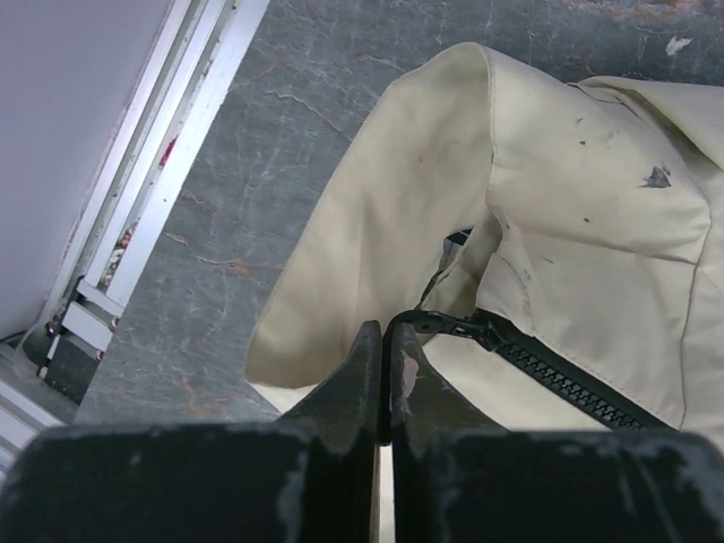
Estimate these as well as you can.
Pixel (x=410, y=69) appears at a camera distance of 25 centimeters.
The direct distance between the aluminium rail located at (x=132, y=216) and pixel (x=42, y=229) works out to 6 centimeters.
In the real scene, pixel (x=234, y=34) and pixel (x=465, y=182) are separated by 17 centimeters, point to point.
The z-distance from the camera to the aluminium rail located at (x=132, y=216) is 32 centimeters.
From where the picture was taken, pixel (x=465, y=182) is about 18 centimeters away.
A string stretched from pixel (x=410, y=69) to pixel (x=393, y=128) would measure 10 centimeters.
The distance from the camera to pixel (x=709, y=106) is 18 centimeters.
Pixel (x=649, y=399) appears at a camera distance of 20 centimeters.
